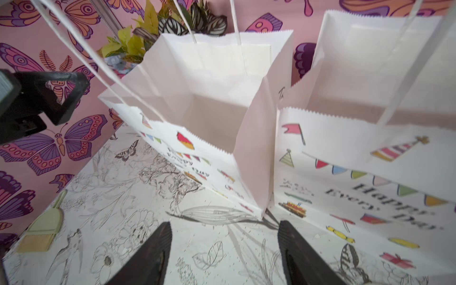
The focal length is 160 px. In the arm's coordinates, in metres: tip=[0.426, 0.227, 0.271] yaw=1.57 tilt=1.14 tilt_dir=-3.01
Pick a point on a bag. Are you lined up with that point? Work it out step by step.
Bag: at (364, 177)
Spot straight below the gripper: (262, 259)
Offset right in the image ≈ 0.109 m
Offset up in the image ≈ 0.043 m
Image right, in the arm's axes = (cos(yaw), sin(yaw)) = (cos(1.57), sin(1.57)) = (0.001, 1.000)
Image up, in the arm's axes = (-sin(yaw), cos(yaw)) = (-1.000, 0.001)
Move = offset right × image right + offset up × image up = 0.109 × (0.001, 1.000) + 0.043 × (-1.000, 0.001) = (-0.043, 0.109) m
Goal = tip + move = (0.426, 0.227) + (-0.043, 0.109) = (0.383, 0.336) m
Length of the move = √((-0.043)² + 0.109²) = 0.117 m
Lined up (within 0.02 m)? 0.117 ≥ 0.02, so no
